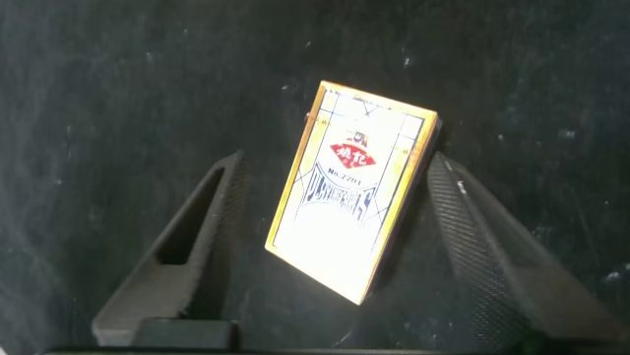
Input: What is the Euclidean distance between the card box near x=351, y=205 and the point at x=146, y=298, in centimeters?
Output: Just about 10.3 cm.
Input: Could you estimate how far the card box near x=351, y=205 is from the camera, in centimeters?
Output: Maybe 15.6 cm.
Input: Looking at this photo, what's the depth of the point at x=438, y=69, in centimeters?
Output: The depth is 15.5 cm.
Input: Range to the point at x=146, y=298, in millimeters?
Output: It's roughly 70 mm from the lens.
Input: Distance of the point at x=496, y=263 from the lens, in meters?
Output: 0.079 m or so.
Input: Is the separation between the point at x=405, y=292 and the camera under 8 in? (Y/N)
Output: Y
